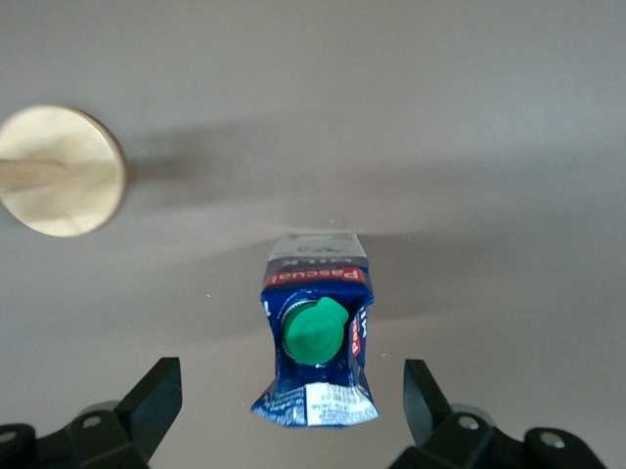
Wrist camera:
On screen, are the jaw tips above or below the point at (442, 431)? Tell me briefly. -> The jaw tips appear above the point at (442, 431) in the photo.
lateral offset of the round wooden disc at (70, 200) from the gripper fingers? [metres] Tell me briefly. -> That's 0.224m left.
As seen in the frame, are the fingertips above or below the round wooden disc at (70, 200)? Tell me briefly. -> The fingertips appear below the round wooden disc at (70, 200) in the frame.
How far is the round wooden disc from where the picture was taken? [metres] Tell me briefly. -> The round wooden disc sits about 0.358m away.
